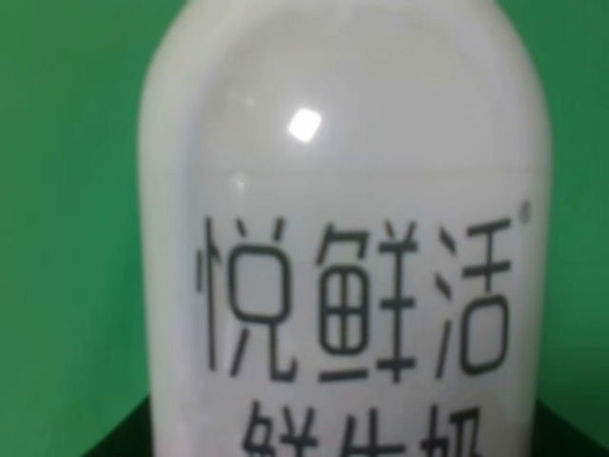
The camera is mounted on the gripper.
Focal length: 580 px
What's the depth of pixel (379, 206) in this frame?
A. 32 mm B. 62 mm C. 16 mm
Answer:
B
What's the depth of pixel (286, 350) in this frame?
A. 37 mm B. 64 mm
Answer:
B
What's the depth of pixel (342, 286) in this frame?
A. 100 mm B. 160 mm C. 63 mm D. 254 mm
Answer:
C
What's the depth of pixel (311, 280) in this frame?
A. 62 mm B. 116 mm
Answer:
A
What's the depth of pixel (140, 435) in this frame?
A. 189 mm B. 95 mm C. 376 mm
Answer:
B
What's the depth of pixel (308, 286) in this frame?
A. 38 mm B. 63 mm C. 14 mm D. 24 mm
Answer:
B
